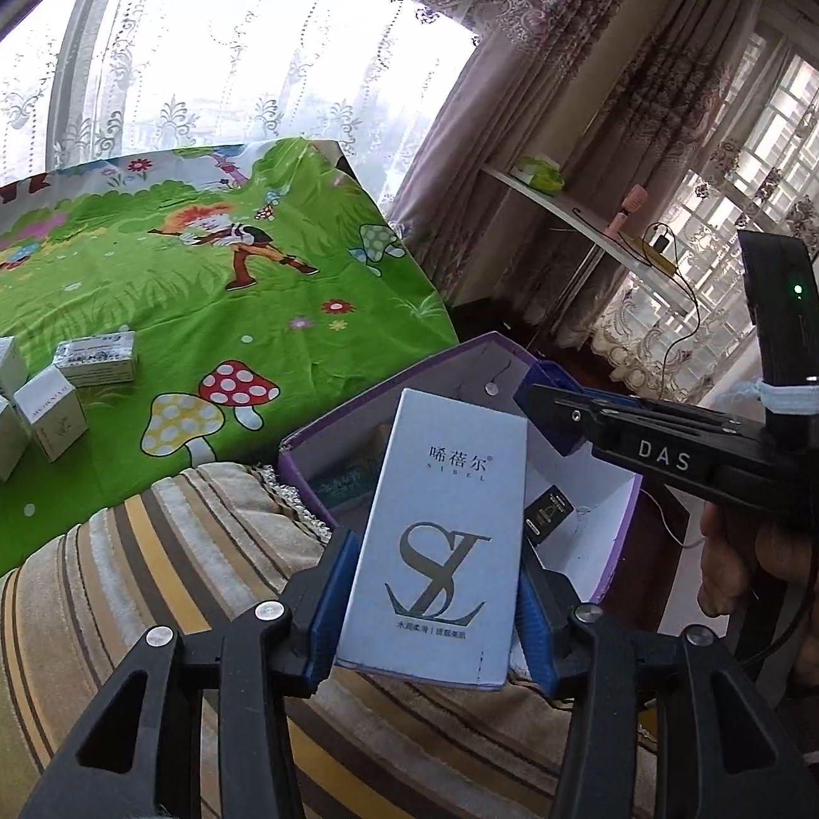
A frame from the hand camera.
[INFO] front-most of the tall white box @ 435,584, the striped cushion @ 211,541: tall white box
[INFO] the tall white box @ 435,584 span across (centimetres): 4
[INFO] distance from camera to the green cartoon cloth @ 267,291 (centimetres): 36
